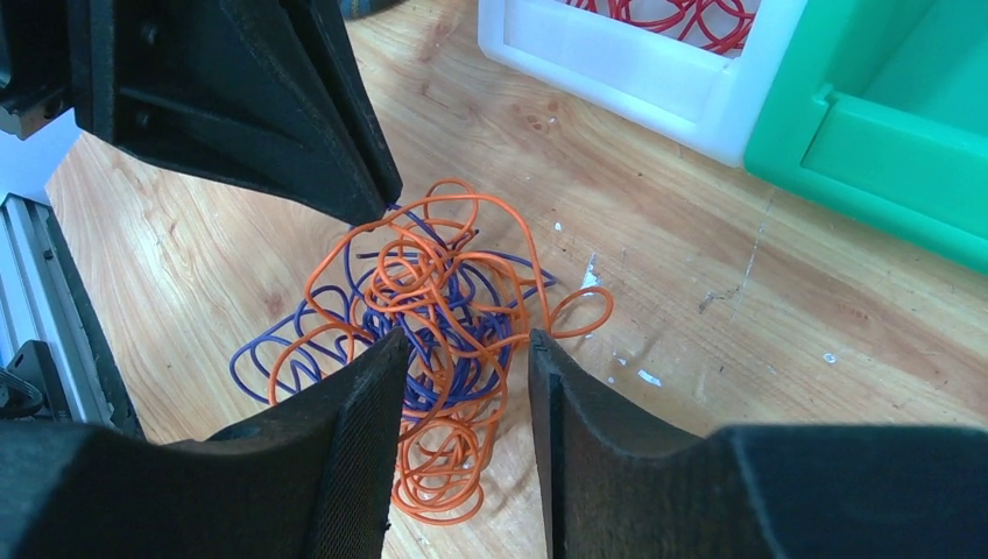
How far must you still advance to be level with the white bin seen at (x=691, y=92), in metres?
0.061 metres
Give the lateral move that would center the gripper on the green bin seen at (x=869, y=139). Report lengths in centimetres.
right 10.1 centimetres
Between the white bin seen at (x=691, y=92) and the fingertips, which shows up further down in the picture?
the fingertips
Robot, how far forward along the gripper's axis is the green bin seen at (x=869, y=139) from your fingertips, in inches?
1.0 inches
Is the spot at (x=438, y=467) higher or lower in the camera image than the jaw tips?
lower
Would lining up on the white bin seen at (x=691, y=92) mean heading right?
yep
